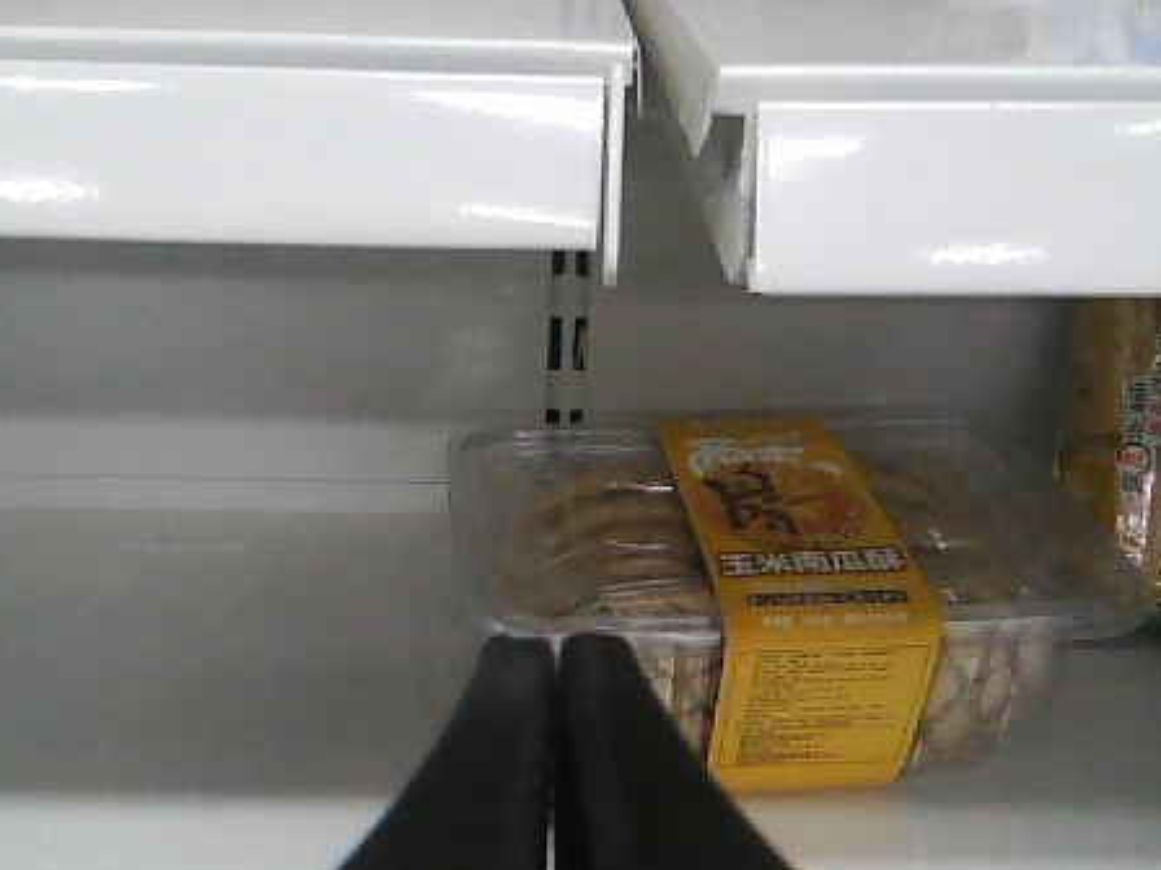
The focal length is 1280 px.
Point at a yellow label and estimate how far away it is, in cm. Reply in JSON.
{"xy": [833, 630], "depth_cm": 41.7}
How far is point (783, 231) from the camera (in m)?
0.19
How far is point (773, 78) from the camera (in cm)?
19.4
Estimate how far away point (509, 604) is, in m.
0.43
